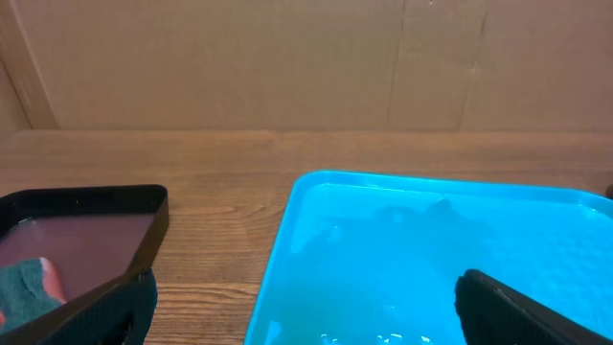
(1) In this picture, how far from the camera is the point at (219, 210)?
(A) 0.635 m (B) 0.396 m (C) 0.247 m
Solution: B
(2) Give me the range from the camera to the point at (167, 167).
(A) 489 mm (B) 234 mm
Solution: A
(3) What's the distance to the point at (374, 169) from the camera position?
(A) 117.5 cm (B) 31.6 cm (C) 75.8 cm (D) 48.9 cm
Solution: D
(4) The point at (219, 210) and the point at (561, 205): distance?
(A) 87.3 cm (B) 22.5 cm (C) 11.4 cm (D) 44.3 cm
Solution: D
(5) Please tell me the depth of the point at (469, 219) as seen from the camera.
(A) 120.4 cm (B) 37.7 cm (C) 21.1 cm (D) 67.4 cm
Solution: B
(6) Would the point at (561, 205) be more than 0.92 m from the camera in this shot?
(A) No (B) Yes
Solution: A
